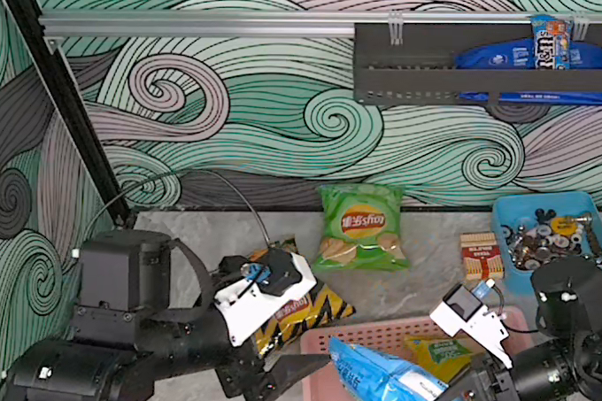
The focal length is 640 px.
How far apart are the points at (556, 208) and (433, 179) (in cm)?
24.0
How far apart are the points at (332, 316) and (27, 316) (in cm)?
46.1
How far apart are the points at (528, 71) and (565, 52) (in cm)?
5.5
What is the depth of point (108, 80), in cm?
106.8
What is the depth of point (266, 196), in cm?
123.3
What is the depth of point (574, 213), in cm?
122.3
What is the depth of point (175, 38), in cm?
101.2
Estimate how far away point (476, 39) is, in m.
0.972
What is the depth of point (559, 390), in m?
0.616
